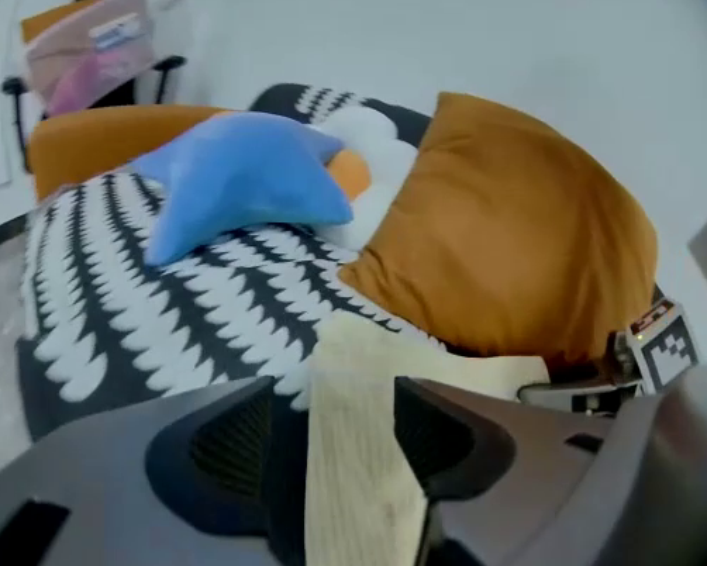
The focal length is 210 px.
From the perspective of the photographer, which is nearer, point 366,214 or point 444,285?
point 444,285

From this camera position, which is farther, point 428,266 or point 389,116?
point 389,116

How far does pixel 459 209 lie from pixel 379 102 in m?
0.374

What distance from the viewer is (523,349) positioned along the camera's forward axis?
0.232m

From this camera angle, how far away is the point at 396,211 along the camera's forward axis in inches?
10.65

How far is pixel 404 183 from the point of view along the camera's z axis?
28.1 centimetres

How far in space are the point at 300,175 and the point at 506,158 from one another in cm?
27.0

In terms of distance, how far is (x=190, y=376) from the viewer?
0.395ft

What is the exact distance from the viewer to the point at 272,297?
0.198 metres

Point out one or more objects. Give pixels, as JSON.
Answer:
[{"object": "shorts", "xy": [357, 483]}]

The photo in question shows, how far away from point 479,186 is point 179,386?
360 millimetres

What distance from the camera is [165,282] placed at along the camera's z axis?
0.139m

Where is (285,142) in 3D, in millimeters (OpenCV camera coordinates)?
(-87, -185, 238)

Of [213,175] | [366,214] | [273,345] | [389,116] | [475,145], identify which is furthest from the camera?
[389,116]

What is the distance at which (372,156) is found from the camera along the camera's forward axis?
36.4cm

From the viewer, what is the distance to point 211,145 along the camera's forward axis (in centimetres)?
19.6

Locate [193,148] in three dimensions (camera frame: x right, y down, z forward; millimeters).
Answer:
(-197, -170, 195)
